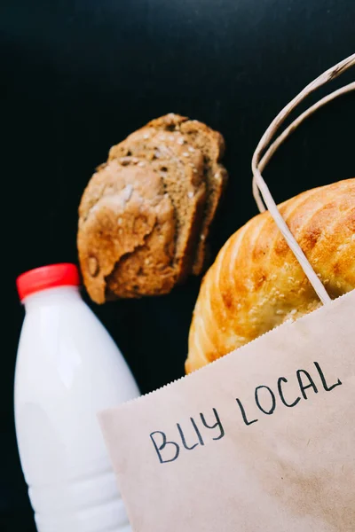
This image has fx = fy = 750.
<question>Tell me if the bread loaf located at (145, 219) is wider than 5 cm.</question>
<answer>yes</answer>
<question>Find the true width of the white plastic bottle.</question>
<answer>7 cm</answer>
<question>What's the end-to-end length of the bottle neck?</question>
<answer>4 cm</answer>
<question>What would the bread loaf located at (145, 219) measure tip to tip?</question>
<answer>14 cm</answer>
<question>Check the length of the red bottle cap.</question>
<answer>4 cm</answer>
